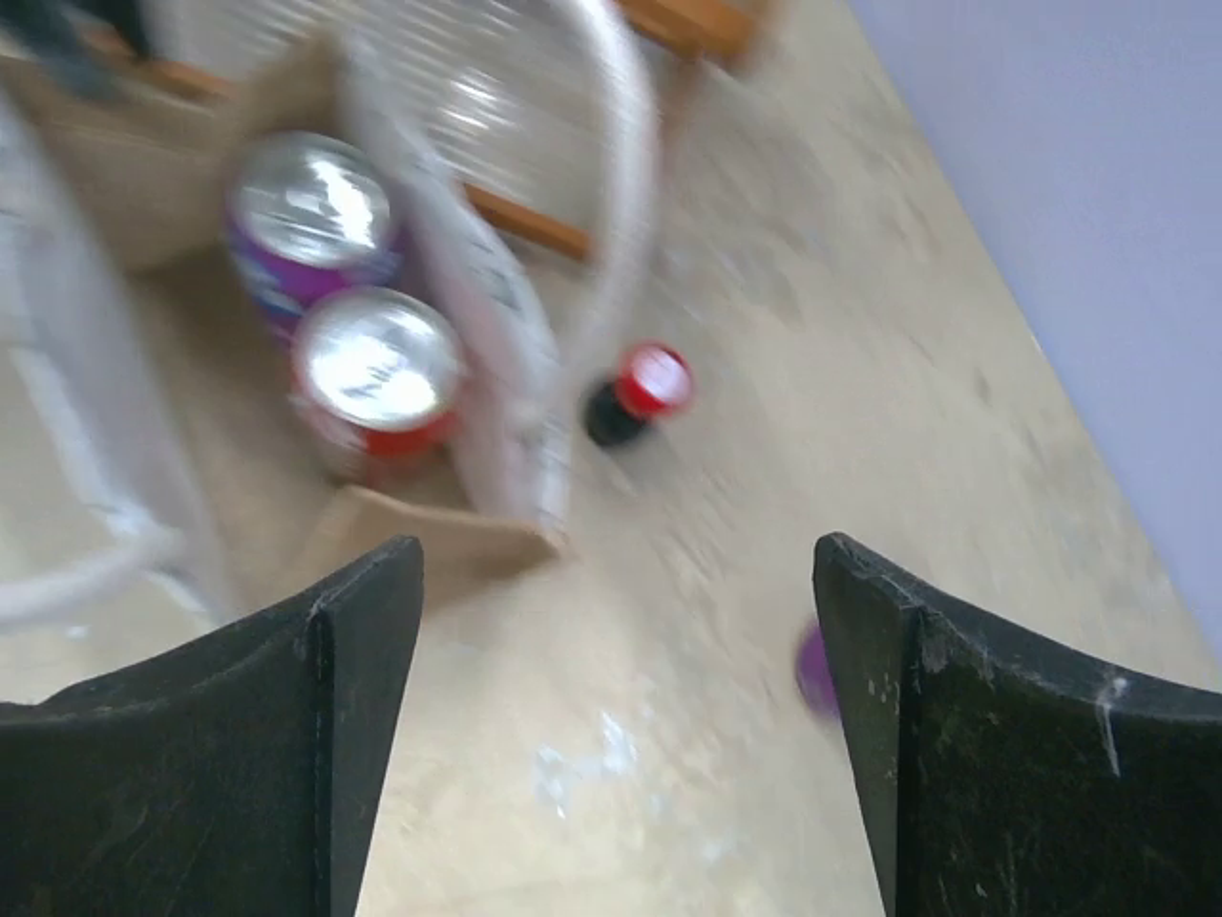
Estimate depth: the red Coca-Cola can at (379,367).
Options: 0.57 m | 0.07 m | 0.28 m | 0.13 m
0.28 m

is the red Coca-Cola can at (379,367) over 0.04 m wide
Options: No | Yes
Yes

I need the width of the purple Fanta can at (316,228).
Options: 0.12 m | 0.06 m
0.06 m

